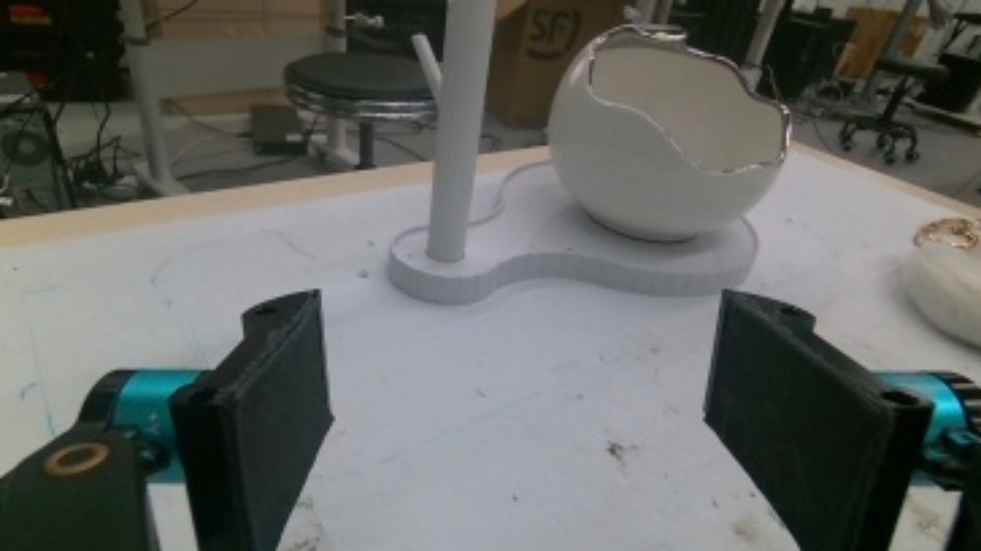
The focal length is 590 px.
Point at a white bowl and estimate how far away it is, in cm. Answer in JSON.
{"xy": [668, 141], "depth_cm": 29.1}
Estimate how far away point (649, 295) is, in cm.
32.5
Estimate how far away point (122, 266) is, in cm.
28.8
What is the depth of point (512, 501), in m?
0.202
